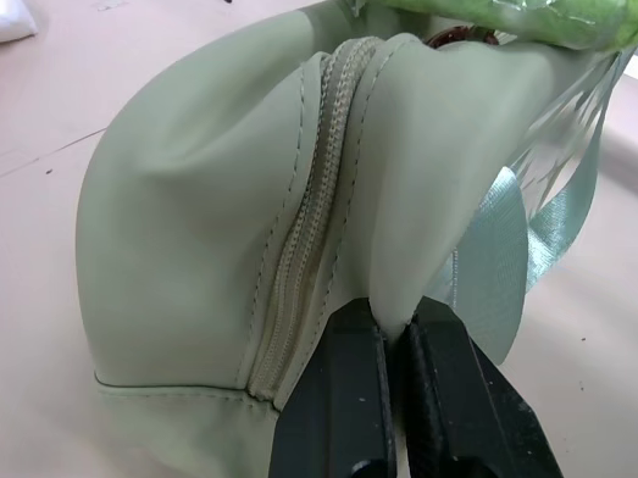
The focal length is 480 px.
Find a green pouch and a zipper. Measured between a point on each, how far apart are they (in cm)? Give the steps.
Green pouch: at (308, 166), depth: about 9.2 cm
Zipper: at (345, 65), depth: about 9.1 cm
Difference in the image plane: about 2.0 cm
Depth difference = 9.2 - 9.1 = 0.1 cm
Straight-line distance = sqrt(difference in the image plane^2 + depth difference^2) = sqrt(2.0^2 + 0.1^2) = 2.0 cm
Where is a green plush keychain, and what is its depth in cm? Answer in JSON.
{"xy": [570, 20], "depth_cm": 9.9}
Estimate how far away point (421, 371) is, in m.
0.070
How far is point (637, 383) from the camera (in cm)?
25.8
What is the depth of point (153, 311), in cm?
10.4
